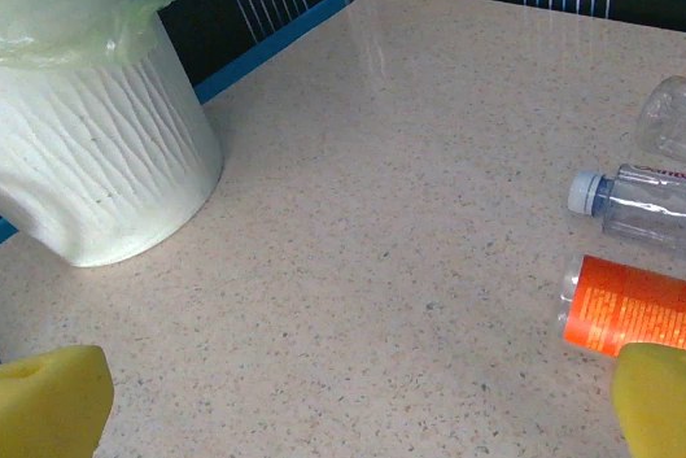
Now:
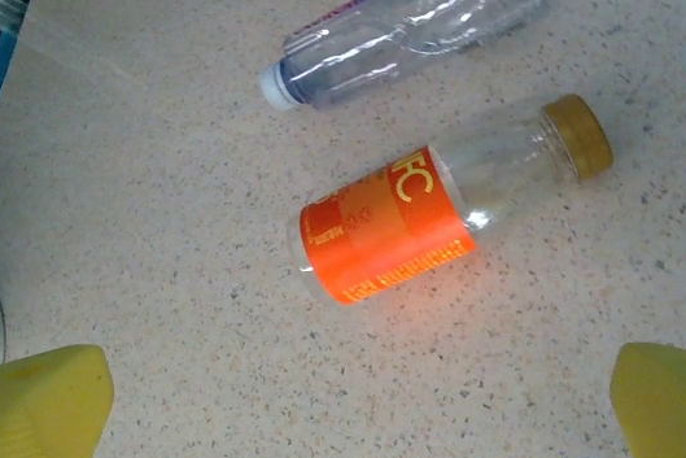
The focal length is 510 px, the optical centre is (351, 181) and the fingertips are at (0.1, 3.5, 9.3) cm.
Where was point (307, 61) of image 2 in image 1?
[635, 194]
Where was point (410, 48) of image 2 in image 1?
out of view
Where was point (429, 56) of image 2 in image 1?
out of view
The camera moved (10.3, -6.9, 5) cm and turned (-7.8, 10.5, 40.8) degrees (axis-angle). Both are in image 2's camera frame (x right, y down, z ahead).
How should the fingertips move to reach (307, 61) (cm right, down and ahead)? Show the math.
In image 1: (635, 194)
Lens distortion: small
Without the rotation = (635, 194) rotated by (7.8, -10.5, -40.8) degrees = (456, -19)
Shift in x = 456 - 307 = 149 px
Pixels from centre = 456 - 351 = 105 px
Depth = (focal length * move right - pixels from centre * move ahead) / shift = (510 * 10.3 - 105 * 5) / 149 = (5253 - 525) / 149 = 4728 / 149 = 31.7 cm
Right of the camera = (x - centre x) * depth / focal length = (307 - 351) * 31.7 / 510 = -2.7 cm
Down from the camera = (y - centre y) * depth / focal length = (61 - 181) * 31.7 / 510 = -7.5 cm
Offset = (right, down, depth) - fingertips = (-2.7, -7.5, 31.7) - (0.1, 3.5, 9.3) = (-2.8, -11.0, 22.4) cm
Would the fingertips close on that exact spot? no
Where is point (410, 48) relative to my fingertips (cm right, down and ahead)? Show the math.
In image 1: out of view, so can't triangulate
Depth by eye: about 29.5 cm
Right of the camera = (x - centre x) * depth / focal length = (410 - 351) * 29.5 / 510 = 3.4 cm
Down from the camera = (y - centre y) * depth / focal length = (48 - 181) * 29.5 / 510 = -7.7 cm
Offset = (right, down, depth) - fingertips = (3.4, -7.7, 29.5) - (0.1, 3.5, 9.3) = (3.3, -11.2, 20.2) cm
Would the fingertips close on that exact spot? no
